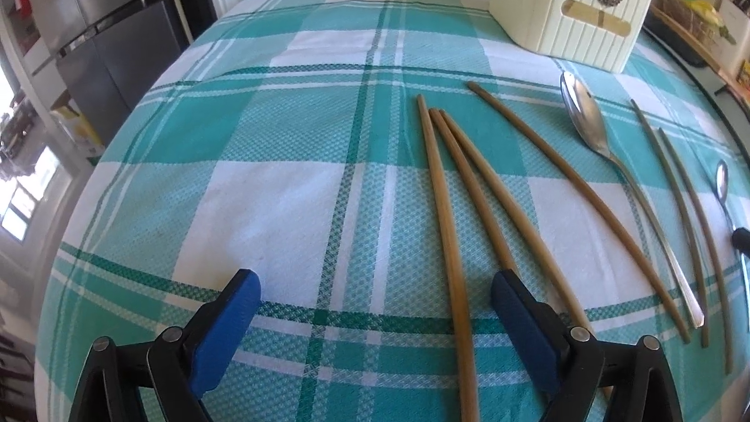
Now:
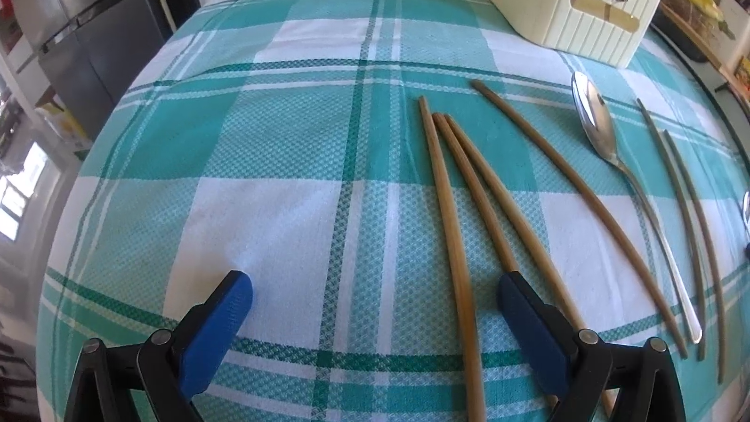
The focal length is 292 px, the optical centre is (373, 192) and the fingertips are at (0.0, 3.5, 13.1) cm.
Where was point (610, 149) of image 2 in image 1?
[598, 139]
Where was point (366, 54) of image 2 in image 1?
[372, 60]
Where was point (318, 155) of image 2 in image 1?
[325, 142]
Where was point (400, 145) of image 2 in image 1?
[399, 135]
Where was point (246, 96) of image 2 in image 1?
[262, 94]
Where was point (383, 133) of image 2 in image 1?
[384, 124]
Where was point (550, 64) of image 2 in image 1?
[543, 69]
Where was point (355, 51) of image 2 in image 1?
[361, 57]
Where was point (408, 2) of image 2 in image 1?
[411, 15]
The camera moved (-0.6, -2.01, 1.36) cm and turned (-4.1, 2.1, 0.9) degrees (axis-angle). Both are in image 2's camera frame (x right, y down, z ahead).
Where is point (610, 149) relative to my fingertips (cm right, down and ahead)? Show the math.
In image 1: (598, 139)
Lens distortion: large, but it has little effect on this depth
With the camera's turn undone = (598, 139) rotated by (4.1, -2.1, -0.9) degrees = (584, 115)
Disparity in y = 115 - 149 = -34 px
Pixels from centre = 115 - 192 = -77 px
Depth = (focal length * move down - pixels from centre * move ahead) / disparity = (292 * (-2.01) - (-77) * 1.36) / (-34) = (-586.92 - (-104.72)) / (-34) = -482.2 / (-34) = 14.2 cm
Right of the camera ~ 15.4 cm
Down from the camera ~ -2.8 cm
Offset = (right, down, depth) - fingertips = (15.4, -2.8, 14.2) - (0.0, 3.5, 13.1) = (15.4, -6.3, 1.1) cm
Between the fingers? no
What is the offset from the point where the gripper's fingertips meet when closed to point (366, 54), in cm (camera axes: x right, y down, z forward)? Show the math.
In image 1: (372, 60)
Lens distortion: small
With the camera's turn undone = (372, 60) rotated by (4.1, -2.1, -0.9) degrees = (359, 34)
Disparity in y = 34 - 54 = -20 px
Pixels from centre = 34 - 192 = -158 px
Depth = (focal length * move down - pixels from centre * move ahead) / disparity = (292 * (-2.01) - (-158) * 1.36) / (-20) = (-586.92 - (-214.88)) / (-20) = -372.04 / (-20) = 18.6 cm
Right of the camera ~ -0.5 cm
Down from the camera ~ -9.6 cm
Offset = (right, down, depth) - fingertips = (-0.5, -9.6, 18.6) - (0.0, 3.5, 13.1) = (-0.5, -13.1, 5.5) cm
Between the fingers? no
